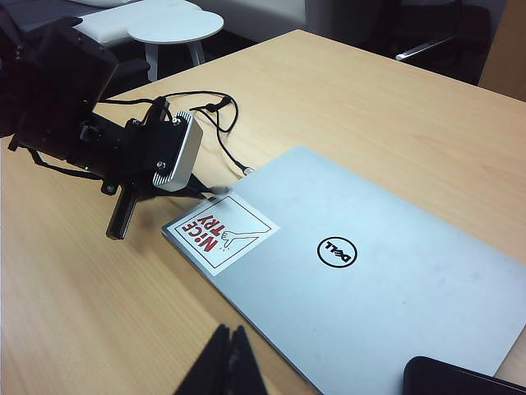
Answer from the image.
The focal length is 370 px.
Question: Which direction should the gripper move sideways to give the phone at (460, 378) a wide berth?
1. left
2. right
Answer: 1. left

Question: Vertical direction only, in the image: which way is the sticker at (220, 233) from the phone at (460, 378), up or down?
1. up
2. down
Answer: 1. up

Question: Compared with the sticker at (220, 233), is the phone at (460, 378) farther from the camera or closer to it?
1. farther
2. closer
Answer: 2. closer

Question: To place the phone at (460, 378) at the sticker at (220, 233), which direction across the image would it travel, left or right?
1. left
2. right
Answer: 1. left

